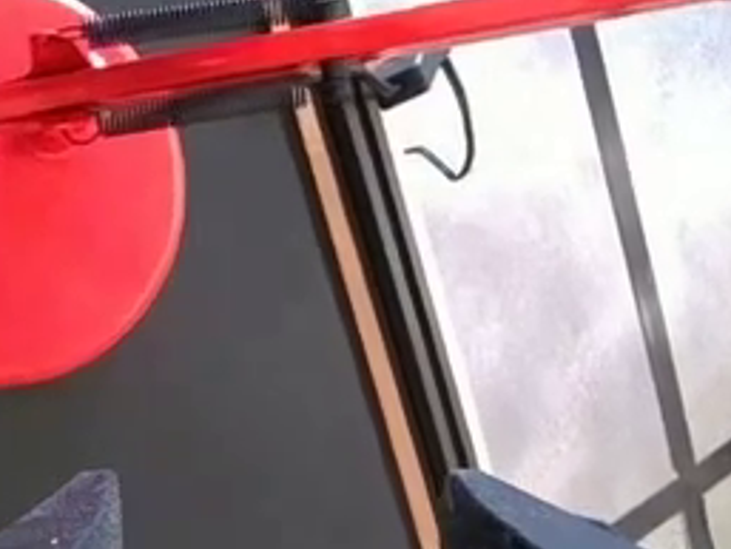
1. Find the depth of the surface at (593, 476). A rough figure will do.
190cm.
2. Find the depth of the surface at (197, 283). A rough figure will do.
39cm.
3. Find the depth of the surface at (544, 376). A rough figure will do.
182cm.
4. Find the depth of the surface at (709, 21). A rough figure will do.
220cm.
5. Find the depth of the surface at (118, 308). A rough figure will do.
33cm.
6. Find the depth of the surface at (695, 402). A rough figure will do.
213cm.
